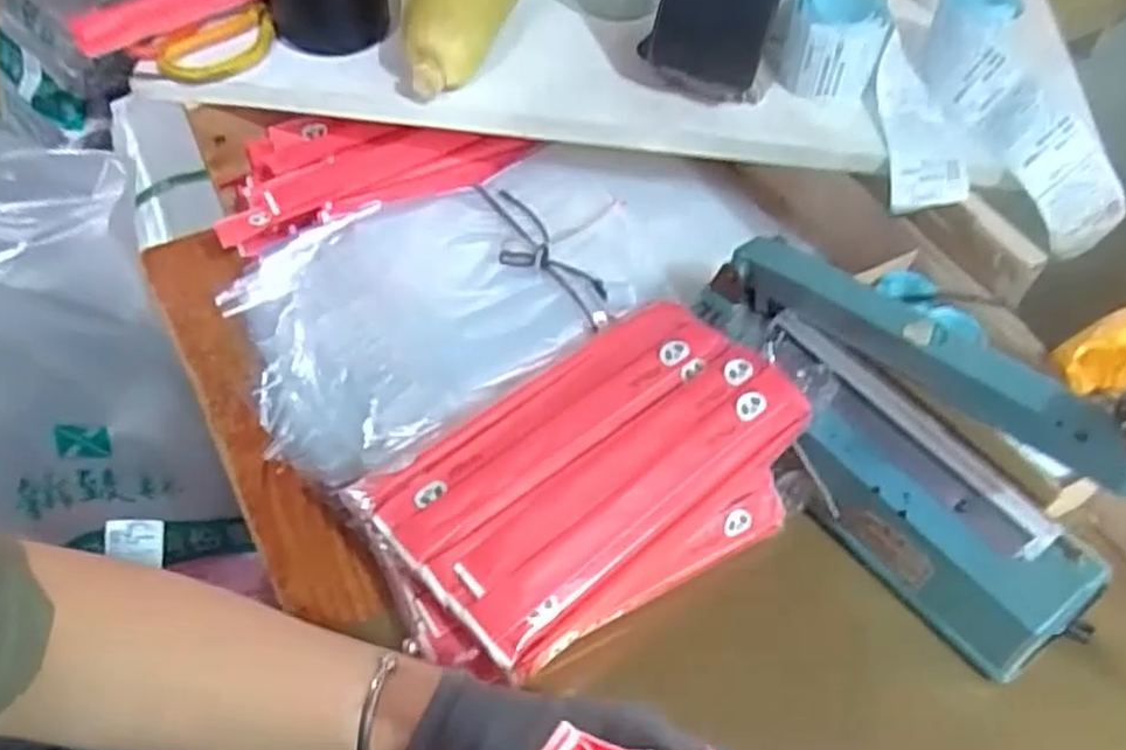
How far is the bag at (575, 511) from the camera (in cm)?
50.9
